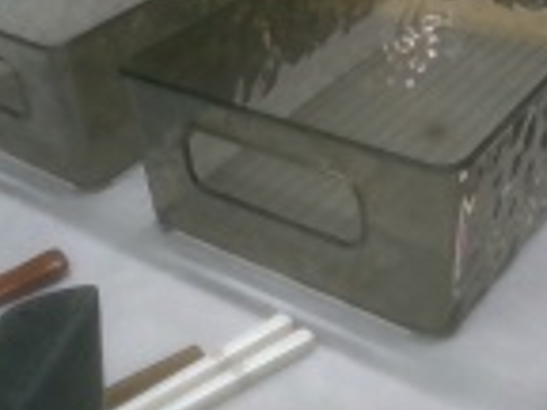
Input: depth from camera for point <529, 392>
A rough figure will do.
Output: About 28 cm from the camera.
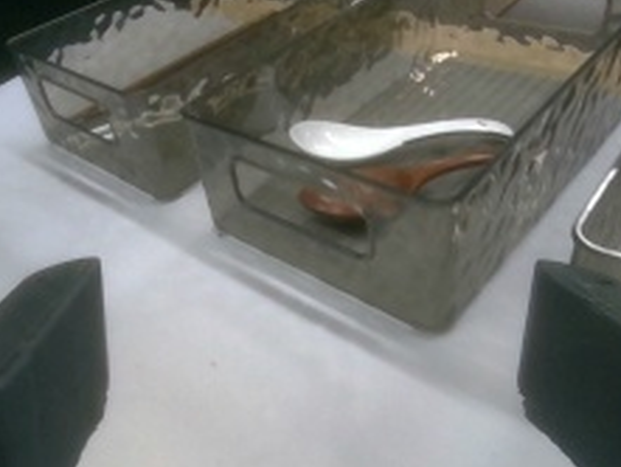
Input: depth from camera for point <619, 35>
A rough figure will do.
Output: About 32 cm from the camera.
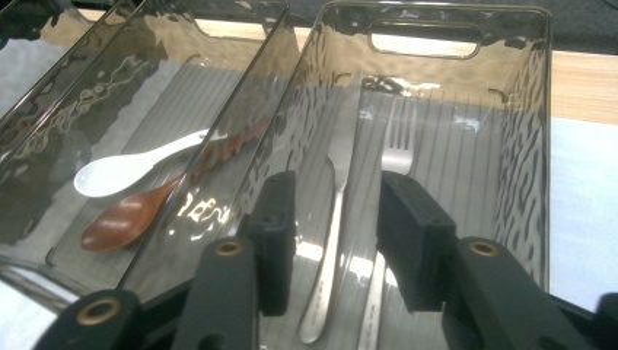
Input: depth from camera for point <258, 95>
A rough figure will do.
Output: About 25 cm from the camera.
